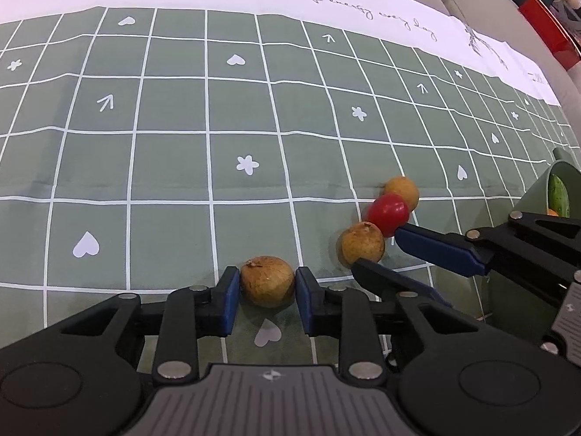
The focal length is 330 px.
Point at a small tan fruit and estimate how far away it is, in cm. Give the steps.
Pixel: (265, 277)
Endpoints: (267, 256), (267, 307)
Apparent size = 307 - 256 = 51 px
Real size ≈ 2.4 cm
Distance = focal length * real size / apparent size = 330 * 2.4 / 51 = 15.5 cm
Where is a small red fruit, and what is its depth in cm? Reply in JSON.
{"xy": [389, 212], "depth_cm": 18.6}
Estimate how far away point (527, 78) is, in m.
0.447
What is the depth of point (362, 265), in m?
0.159
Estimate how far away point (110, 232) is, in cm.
16.0
